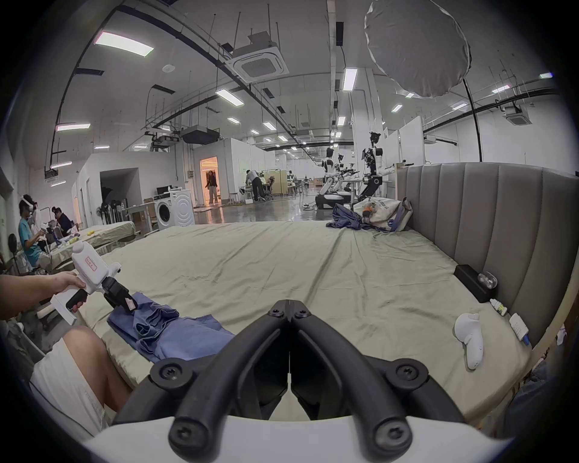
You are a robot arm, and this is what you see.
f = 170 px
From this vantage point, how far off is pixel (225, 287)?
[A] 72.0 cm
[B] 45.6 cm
B
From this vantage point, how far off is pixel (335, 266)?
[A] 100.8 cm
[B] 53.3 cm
B
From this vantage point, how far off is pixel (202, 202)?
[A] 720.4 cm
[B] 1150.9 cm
A
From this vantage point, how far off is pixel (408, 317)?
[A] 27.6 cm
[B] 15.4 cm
A
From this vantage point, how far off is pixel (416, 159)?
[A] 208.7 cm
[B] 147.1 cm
A
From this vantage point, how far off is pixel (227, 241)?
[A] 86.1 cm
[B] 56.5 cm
A
